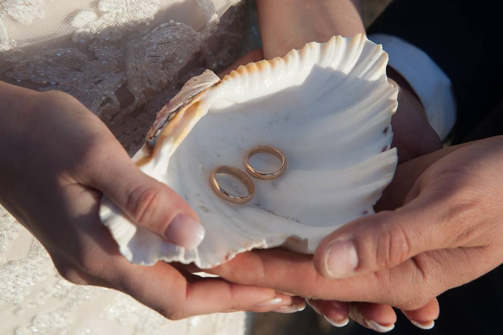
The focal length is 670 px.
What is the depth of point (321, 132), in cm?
29.1
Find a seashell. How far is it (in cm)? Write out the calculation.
Position in the image: (284, 118)
Opposite edges: (112, 235), (391, 87)
Apparent span = √((391 − 112)² + (235 − 87)²) = 316 px
Actual span ≈ 13.2 cm
Distance = focal length × actual span / apparent span = 670 × 13.2 / 316 = 28.0 cm
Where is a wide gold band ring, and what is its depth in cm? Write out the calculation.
Position in the image: (236, 176)
Opposite edges: (211, 172), (252, 197)
Apparent span = √((252 − 211)² + (197 − 172)²) = 48 px
Actual span ≈ 2.0 cm
Distance = focal length × actual span / apparent span = 670 × 2.0 / 48 = 27.9 cm
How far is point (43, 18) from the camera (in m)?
0.277
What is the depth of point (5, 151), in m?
0.243
